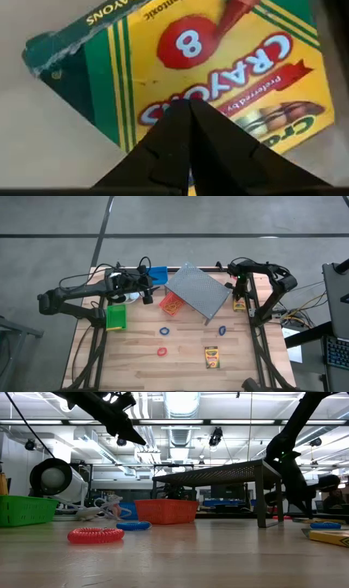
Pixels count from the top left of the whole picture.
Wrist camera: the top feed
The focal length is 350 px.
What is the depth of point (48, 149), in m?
0.114
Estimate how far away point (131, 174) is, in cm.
6.3
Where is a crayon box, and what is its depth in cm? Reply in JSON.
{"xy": [190, 72], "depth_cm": 9.9}
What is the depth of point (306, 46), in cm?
10.4
